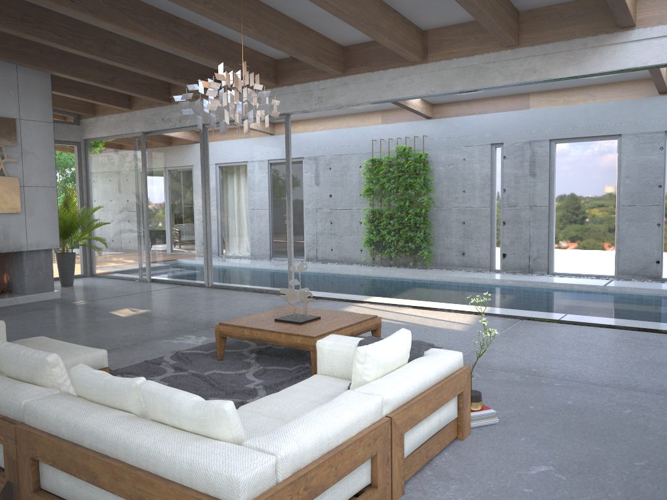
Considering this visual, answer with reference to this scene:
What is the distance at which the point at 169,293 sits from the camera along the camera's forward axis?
30.2ft

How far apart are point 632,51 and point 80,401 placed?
19.7ft

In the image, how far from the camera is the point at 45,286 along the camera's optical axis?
8.88 m

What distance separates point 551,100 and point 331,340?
28.0ft

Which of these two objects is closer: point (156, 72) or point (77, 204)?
point (156, 72)

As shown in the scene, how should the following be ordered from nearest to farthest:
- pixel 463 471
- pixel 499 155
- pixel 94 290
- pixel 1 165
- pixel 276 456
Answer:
pixel 276 456, pixel 463 471, pixel 1 165, pixel 94 290, pixel 499 155

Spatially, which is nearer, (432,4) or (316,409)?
(316,409)

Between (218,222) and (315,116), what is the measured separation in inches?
186

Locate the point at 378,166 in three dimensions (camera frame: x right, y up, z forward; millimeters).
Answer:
(955, 1778, 12367)

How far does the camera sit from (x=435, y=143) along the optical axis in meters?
11.8

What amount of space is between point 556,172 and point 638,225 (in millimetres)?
1655

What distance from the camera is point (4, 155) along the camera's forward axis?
8.16 m

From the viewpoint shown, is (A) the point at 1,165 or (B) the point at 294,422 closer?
(B) the point at 294,422

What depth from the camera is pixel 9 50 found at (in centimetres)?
761

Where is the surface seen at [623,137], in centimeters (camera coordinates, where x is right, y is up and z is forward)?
(493, 192, 982)

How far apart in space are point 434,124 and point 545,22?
5.41m

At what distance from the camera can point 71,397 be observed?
2.64 metres

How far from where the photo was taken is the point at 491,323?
6612 millimetres

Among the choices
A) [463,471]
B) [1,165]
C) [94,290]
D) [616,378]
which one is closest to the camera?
[463,471]

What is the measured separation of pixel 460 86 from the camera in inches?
274

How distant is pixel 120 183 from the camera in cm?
1090

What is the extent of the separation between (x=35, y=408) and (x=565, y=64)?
5992mm

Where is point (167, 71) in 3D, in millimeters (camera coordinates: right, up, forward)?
(-2380, 2567, 8292)
